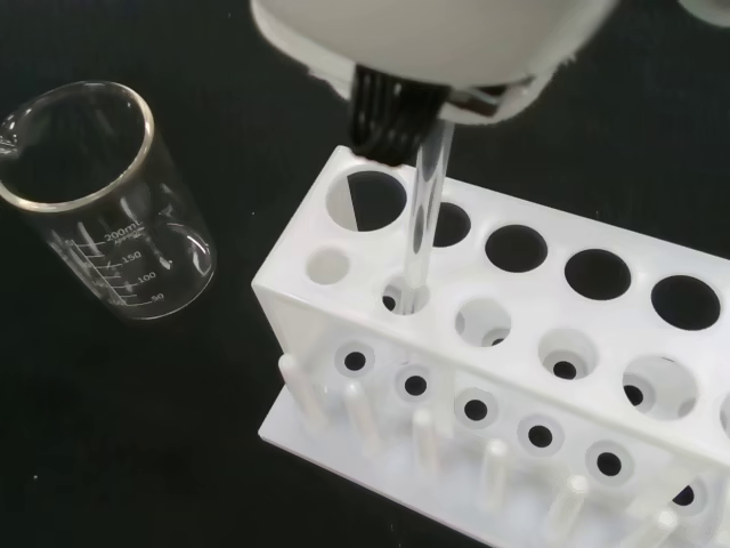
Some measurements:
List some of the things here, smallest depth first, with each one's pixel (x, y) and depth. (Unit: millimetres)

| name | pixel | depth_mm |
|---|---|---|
| white test tube rack | [559, 379] | 222 |
| glass beaker | [88, 164] | 328 |

